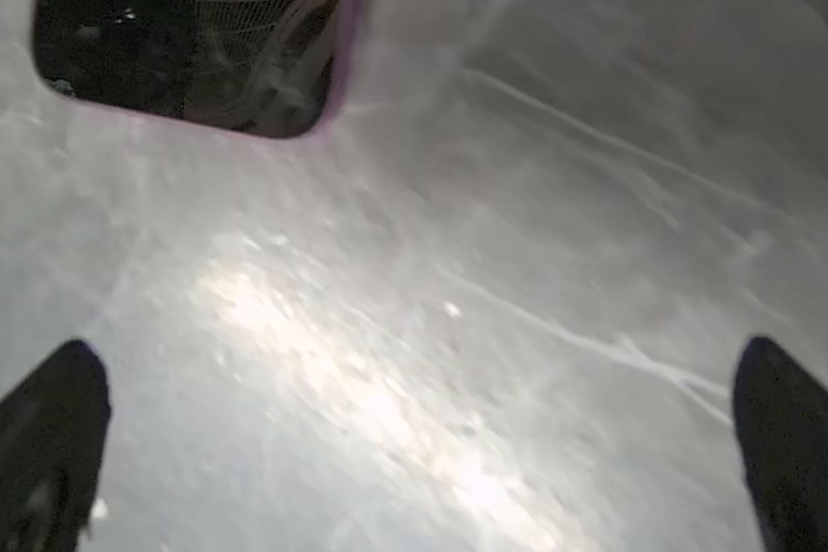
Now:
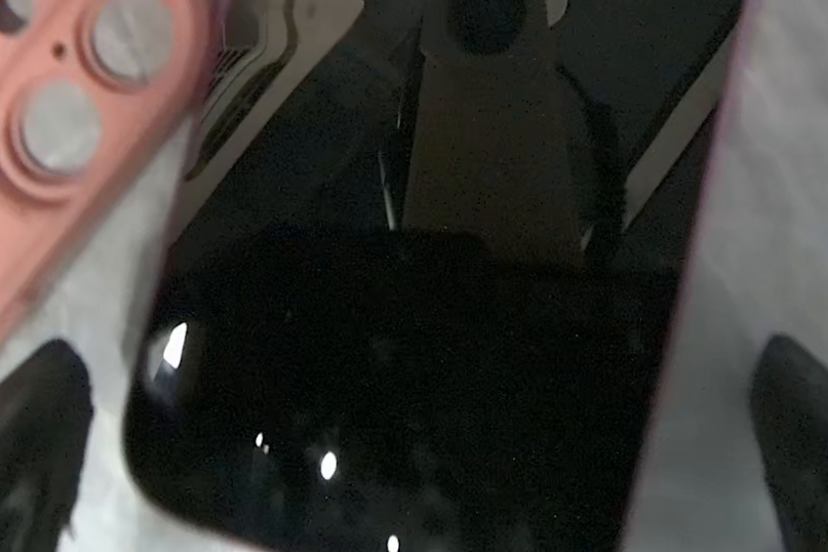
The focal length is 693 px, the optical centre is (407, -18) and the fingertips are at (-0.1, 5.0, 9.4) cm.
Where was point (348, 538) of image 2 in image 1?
[166, 90]
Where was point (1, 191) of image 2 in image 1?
out of view
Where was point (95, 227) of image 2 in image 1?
out of view
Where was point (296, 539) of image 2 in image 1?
[137, 97]
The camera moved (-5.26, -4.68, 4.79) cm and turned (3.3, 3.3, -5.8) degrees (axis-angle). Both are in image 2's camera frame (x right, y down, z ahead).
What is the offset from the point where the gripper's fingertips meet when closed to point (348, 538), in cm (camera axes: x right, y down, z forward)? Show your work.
Same point in image 1: (166, 90)
Lens distortion: small
Without the rotation = (166, 90) rotated by (-3.3, -3.3, 5.8) degrees = (106, 106)
Disparity in y = 106 - 538 = -432 px
Pixels from centre = 106 - (-18) = 124 px
Depth = (focal length * move down - pixels from centre * move ahead) / disparity = (693 * (-4.68) - 124 * 4.79) / (-432) = (-3243.24 - 593.96) / (-432) = -3837.2 / (-432) = 8.9 cm
Right of the camera ≈ -0.8 cm
Down from the camera ≈ 6.7 cm
From the fingertips = (right, down, depth) - fingertips = (-0.8, 6.7, 8.9) - (-0.1, 5.0, 9.4) = (-0.7, 1.7, -0.5) cm
Would the fingertips close on that exact spot? maybe
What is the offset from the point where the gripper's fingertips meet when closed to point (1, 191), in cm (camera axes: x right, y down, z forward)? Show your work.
Same point in image 1: out of view, so can't triangulate
Estimated depth ≈ 10.8 cm
Right of the camera ≈ -6.4 cm
Down from the camera ≈ 3.1 cm
From the fingertips = (right, down, depth) - fingertips = (-6.4, 3.1, 10.8) - (-0.1, 5.0, 9.4) = (-6.3, -1.9, 1.4) cm
Would the fingertips close on that exact spot? no
